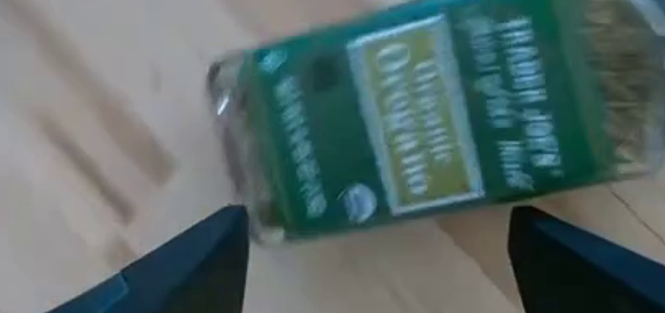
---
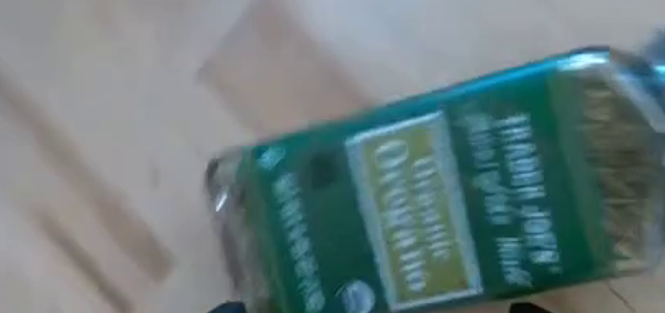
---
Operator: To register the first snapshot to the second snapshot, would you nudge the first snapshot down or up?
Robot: down
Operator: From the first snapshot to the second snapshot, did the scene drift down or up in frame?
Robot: down
